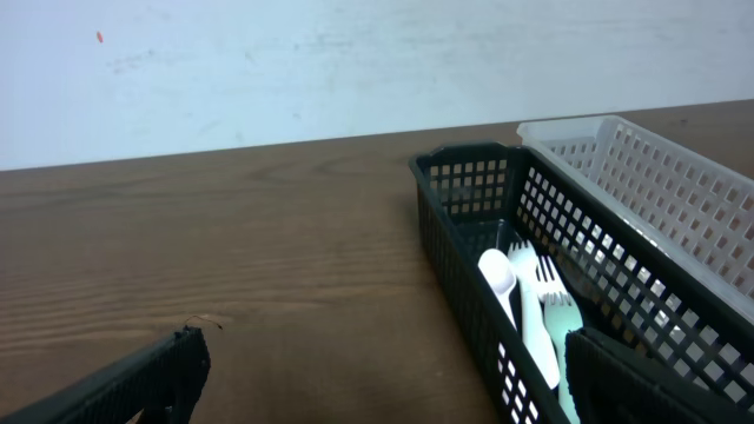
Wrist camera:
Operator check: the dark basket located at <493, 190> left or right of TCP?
right

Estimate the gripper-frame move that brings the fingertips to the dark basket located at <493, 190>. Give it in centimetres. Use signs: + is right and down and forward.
(+11.8, +8.3, +30.0)

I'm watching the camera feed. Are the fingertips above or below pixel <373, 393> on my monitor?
Above.

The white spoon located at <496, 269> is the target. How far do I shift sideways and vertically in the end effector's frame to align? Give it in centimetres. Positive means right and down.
(+10.4, +12.4)

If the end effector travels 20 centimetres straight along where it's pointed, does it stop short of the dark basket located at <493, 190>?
Yes.

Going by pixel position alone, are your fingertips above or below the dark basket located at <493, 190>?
Below.

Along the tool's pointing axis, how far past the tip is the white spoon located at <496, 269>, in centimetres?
21.5

